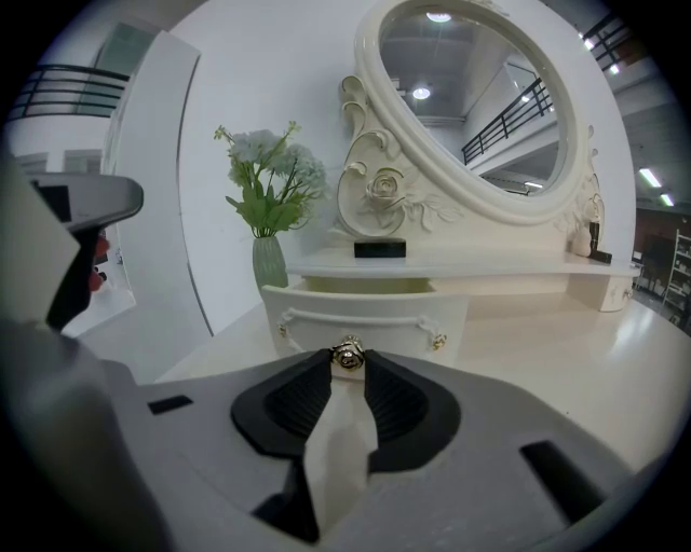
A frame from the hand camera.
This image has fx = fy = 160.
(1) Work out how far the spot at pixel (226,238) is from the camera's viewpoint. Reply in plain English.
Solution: Its depth is about 0.420 m.
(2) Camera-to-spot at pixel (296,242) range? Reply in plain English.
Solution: 0.357 m from the camera.
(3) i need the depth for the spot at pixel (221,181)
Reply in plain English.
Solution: Somewhere near 0.362 m.
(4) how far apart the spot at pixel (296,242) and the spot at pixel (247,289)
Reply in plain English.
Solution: Approximately 0.256 m.
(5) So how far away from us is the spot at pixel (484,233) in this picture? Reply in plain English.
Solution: Estimated at 0.230 m.
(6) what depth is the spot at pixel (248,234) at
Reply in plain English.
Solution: The spot at pixel (248,234) sits about 0.397 m away.
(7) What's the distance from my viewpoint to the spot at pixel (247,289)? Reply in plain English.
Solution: 0.463 m from the camera.
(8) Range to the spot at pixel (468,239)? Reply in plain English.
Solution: I'd estimate 0.242 m.
